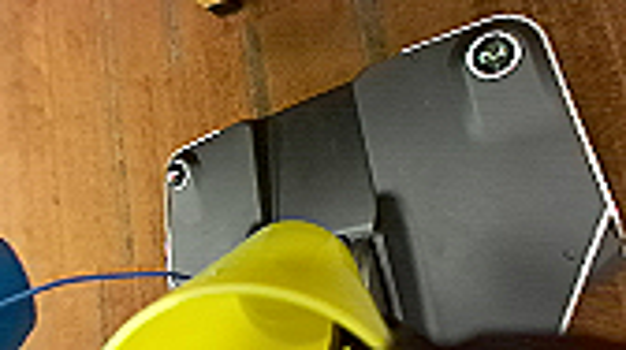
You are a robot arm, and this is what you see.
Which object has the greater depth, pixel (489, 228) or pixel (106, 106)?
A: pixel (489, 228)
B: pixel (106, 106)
B
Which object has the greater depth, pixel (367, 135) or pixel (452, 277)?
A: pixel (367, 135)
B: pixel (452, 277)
A
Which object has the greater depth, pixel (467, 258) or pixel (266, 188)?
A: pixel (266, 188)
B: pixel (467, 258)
A
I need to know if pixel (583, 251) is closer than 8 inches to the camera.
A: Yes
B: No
B
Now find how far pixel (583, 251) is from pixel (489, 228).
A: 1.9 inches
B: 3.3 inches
B
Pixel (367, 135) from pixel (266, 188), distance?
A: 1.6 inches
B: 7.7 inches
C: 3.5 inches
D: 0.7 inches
B
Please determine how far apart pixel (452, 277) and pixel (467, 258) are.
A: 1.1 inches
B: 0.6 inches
A
